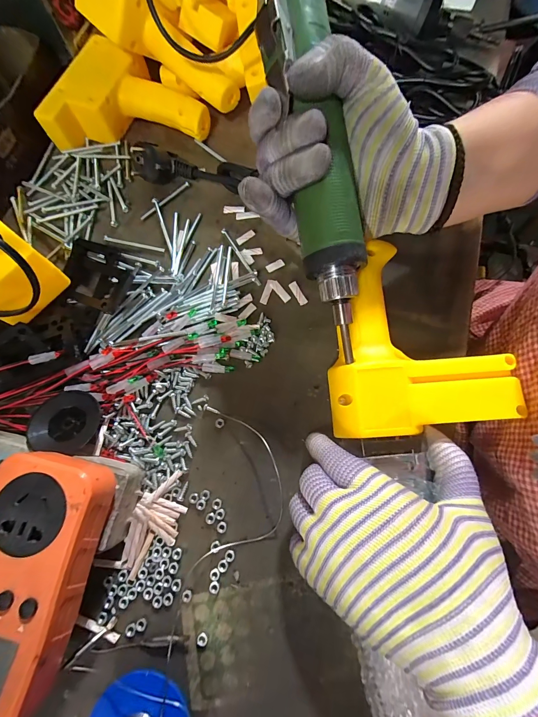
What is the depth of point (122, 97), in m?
0.31
